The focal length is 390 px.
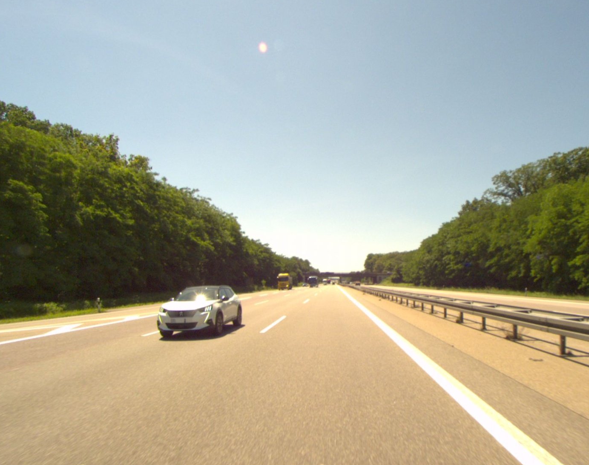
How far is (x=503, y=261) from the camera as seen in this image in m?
60.3

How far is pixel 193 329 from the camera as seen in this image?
37.0 ft

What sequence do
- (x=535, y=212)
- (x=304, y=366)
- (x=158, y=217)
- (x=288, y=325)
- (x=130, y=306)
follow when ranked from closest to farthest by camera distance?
(x=304, y=366) → (x=288, y=325) → (x=130, y=306) → (x=158, y=217) → (x=535, y=212)

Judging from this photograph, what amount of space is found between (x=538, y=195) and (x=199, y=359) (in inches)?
2494

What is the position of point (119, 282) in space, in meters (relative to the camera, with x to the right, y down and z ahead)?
(-18.36, 5.67, 43.07)

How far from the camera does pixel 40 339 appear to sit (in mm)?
13559

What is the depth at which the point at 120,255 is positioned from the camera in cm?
4066

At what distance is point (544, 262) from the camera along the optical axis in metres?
48.0

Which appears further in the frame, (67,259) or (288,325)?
(67,259)

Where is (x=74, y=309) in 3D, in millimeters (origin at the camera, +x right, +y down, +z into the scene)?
(-16738, 6179, 31229)

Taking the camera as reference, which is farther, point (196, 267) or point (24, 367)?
point (196, 267)

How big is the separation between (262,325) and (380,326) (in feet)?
15.4

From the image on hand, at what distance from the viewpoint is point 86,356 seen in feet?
32.0

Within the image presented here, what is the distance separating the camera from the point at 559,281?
43923mm

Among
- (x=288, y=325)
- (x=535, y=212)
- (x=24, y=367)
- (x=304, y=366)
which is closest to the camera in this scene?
(x=304, y=366)

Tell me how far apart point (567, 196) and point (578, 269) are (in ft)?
29.5

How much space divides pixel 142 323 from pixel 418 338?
503 inches

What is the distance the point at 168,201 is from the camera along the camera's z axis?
5171 cm

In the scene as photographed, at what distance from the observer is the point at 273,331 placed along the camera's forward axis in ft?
43.1

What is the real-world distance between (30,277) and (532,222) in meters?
57.2

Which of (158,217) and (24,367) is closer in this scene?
(24,367)

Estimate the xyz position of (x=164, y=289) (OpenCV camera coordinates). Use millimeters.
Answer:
(-16682, 7883, 52381)

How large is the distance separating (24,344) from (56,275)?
2315 centimetres
